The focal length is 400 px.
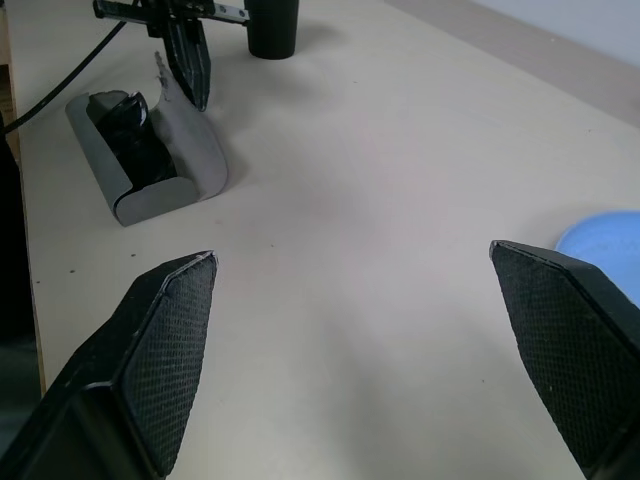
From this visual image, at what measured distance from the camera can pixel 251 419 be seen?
0.656 feet

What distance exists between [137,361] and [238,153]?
31.8cm

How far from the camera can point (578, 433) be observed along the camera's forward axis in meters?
0.07

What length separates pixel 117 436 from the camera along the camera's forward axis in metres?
0.06

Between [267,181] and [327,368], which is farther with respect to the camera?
[267,181]

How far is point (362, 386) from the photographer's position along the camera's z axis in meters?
0.21

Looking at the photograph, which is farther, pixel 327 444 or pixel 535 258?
pixel 327 444

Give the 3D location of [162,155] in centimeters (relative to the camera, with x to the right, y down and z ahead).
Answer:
(-12.6, -7.0, 32.2)

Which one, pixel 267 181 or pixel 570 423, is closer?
pixel 570 423

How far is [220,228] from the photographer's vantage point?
29.6 cm

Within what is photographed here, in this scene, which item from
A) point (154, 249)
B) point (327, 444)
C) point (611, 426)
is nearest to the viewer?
point (611, 426)

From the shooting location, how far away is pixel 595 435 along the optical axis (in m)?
0.06

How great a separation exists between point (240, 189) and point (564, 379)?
0.935 feet

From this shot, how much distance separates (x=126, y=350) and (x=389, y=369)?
18.4 centimetres

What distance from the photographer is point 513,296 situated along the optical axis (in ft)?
0.30

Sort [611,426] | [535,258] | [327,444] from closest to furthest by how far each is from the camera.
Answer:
[611,426] → [535,258] → [327,444]

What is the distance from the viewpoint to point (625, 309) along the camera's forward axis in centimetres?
6.4

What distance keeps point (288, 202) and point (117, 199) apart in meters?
0.12

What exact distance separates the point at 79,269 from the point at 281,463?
18.2 cm

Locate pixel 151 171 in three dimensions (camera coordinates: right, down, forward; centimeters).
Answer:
(-12.5, -5.3, 29.8)

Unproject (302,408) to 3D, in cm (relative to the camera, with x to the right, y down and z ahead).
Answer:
(-0.7, 8.8, 20.6)

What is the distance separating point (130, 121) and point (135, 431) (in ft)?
1.09

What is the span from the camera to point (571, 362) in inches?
2.74
